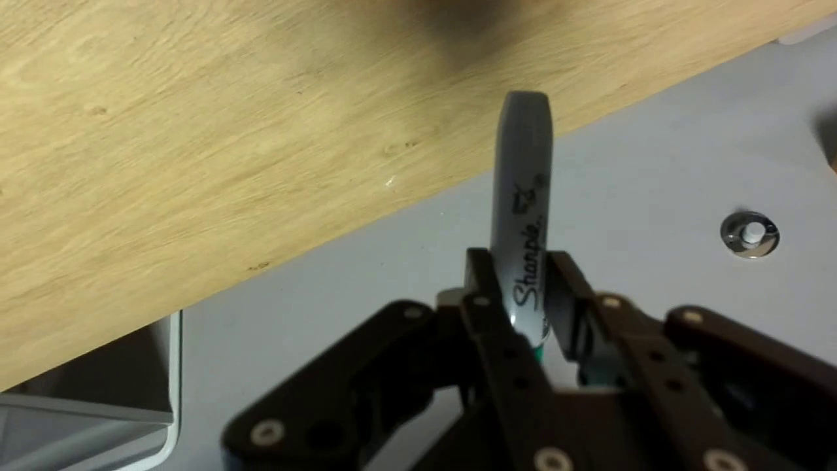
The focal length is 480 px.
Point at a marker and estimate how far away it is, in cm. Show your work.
Position in the image: (520, 190)
Endpoints: (492, 224), (547, 226)
Apparent size = √((547 − 492)² + (226 − 224)²) = 55 px
True size ≈ 1.8 cm
Depth = focal length × true size / apparent size = 480 × 1.8 / 55 = 15.7 cm
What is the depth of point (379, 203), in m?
0.522
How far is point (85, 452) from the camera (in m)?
1.093
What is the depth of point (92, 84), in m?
0.329
